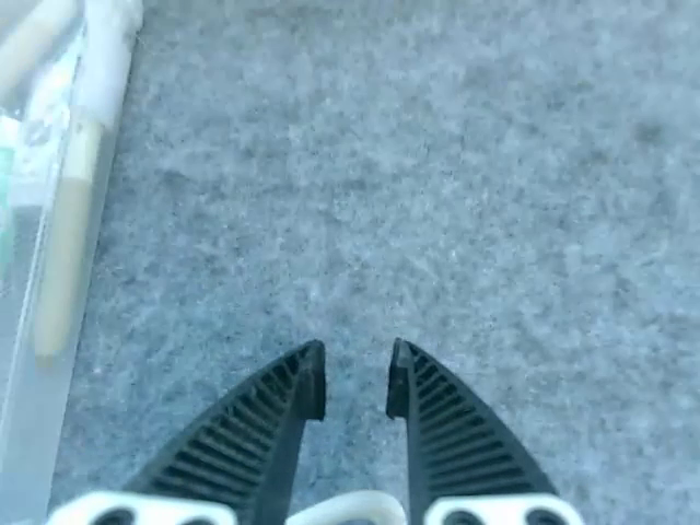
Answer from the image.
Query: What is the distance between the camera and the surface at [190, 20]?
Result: Approximately 20.1 centimetres.
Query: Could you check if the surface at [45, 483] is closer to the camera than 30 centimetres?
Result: Yep.
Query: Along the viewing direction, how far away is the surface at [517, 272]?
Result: It's about 14.9 centimetres away.
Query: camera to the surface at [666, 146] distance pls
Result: Its depth is about 15.4 centimetres.
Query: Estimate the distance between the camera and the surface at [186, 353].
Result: Around 15.7 centimetres.
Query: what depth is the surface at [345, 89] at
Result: 17.8 centimetres.
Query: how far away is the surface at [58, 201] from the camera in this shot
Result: Roughly 18.1 centimetres.
